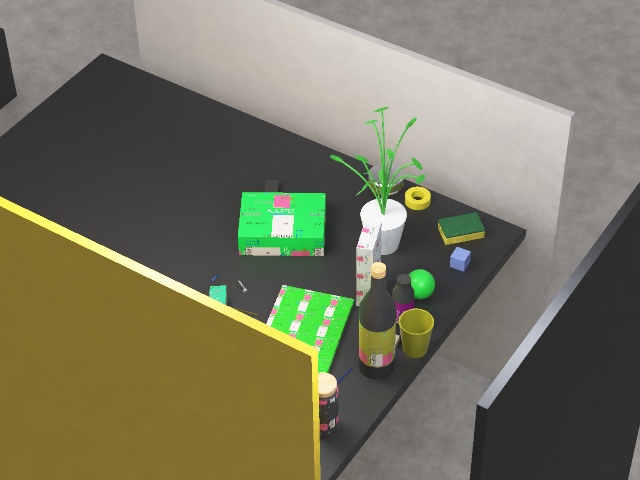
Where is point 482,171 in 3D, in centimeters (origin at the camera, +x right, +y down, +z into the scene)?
(40.0, -16.9, 372.2)

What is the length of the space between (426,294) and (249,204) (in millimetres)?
479

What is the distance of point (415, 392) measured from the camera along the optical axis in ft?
13.721

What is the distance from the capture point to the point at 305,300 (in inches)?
131.78

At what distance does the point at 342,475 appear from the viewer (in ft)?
13.071

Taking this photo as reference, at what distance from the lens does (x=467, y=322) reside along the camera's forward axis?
13.502 feet

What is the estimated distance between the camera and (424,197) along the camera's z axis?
3574mm

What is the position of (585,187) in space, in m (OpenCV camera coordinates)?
(0.838, -0.166, 4.768)

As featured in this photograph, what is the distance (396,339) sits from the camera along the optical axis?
3262 millimetres

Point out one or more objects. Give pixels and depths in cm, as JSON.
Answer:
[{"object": "block", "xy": [460, 259], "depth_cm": 340.3}, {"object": "ball", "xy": [422, 283], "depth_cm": 331.9}]

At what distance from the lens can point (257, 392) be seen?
9.307 ft

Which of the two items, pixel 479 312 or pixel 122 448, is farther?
pixel 479 312

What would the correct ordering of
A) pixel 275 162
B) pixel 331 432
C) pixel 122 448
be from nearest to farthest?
1. pixel 331 432
2. pixel 122 448
3. pixel 275 162

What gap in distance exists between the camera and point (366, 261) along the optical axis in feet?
10.652

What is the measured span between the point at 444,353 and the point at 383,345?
115.6 centimetres

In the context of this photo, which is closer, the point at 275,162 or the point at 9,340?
the point at 9,340

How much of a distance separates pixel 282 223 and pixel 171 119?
536 millimetres

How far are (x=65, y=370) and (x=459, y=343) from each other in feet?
4.415
